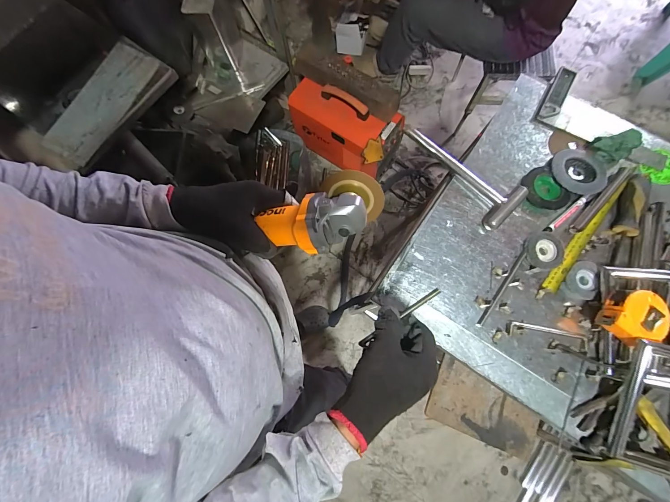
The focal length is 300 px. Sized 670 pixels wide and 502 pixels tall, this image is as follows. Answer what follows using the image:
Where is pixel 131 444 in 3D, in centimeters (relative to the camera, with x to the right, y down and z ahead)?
(-12.9, 12.2, 19.1)

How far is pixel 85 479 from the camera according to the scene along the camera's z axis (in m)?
0.162

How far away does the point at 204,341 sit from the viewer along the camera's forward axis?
0.272 m

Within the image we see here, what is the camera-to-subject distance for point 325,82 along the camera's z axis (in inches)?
46.31

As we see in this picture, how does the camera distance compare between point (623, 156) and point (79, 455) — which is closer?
point (79, 455)

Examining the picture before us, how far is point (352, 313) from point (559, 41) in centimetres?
194.7

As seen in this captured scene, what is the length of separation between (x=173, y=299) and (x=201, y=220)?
0.523ft

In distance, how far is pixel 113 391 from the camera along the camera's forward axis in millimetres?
188

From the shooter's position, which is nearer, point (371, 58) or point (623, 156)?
point (623, 156)

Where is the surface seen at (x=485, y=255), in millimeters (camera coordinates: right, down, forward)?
(264, 8, 526)

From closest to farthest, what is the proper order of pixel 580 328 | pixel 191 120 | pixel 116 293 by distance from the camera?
pixel 116 293
pixel 580 328
pixel 191 120

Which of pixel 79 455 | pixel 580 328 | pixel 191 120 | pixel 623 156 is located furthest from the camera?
pixel 191 120

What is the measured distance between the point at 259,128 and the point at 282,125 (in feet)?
0.915

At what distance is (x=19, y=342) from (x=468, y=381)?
0.968m

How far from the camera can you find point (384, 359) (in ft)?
1.147

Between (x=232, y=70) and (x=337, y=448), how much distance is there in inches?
54.10

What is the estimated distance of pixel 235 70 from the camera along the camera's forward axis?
1224mm

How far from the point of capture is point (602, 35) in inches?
67.60

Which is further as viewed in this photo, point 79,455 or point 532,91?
point 532,91

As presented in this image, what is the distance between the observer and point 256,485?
300mm

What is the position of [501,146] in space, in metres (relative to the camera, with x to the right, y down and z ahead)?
(0.316, -0.197, 0.569)

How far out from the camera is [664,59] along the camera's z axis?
1542mm

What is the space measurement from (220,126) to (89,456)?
1.178 meters
